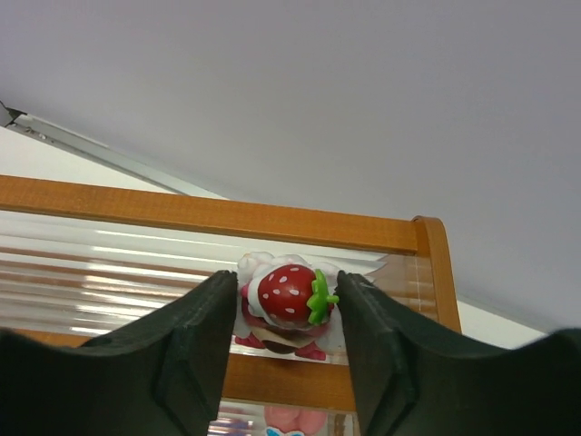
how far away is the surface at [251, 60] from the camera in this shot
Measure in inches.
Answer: 12.9 in
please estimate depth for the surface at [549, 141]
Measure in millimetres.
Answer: 274 mm
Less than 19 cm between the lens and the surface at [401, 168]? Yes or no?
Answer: no
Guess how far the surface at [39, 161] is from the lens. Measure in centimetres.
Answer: 56.0 cm
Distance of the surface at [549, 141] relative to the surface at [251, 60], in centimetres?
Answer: 25.7 cm
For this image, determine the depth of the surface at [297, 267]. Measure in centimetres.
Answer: 13.2 cm
